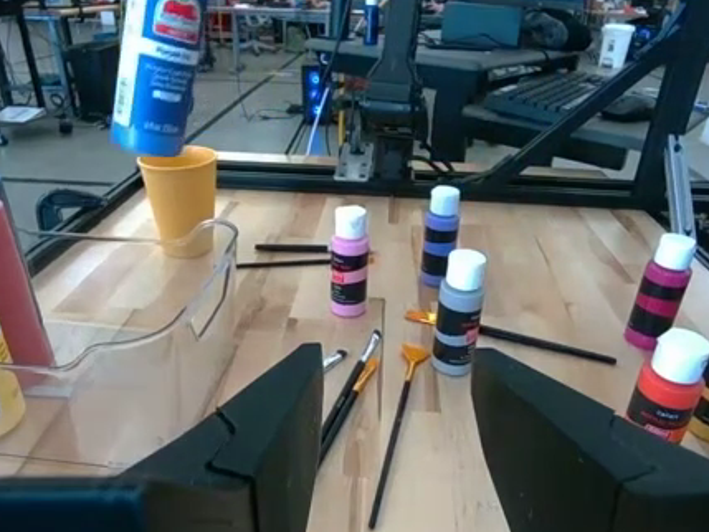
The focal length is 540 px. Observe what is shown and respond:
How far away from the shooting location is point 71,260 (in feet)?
1.682

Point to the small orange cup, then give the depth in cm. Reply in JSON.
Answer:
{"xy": [179, 202], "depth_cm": 55.2}

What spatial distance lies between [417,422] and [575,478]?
31.4 cm

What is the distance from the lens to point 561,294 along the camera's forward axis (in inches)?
20.86

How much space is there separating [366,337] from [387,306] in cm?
4.9

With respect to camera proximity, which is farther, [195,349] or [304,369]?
[195,349]

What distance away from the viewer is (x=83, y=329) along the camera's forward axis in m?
0.424

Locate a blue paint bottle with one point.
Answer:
(161, 55)

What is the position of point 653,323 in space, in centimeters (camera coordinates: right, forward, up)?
(25.0, 44.6, -4.8)

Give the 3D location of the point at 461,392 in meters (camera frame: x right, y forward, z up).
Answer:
(0.080, 0.400, -0.095)

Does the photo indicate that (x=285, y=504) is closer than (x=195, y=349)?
Yes

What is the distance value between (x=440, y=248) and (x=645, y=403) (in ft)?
0.783

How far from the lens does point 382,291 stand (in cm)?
50.8

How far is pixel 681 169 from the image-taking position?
64.2cm

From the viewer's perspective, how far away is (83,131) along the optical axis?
3.225 meters

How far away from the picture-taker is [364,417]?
374 millimetres

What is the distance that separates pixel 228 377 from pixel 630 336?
34.3 cm

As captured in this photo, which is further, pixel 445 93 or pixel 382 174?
pixel 445 93

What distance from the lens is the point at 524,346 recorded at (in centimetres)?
45.8
